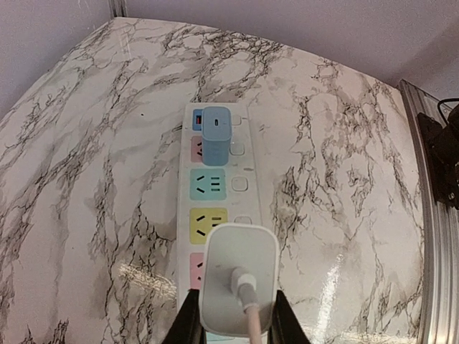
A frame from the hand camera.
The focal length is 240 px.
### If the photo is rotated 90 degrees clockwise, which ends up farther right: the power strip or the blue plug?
the blue plug

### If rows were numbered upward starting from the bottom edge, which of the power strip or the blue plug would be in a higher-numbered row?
the blue plug

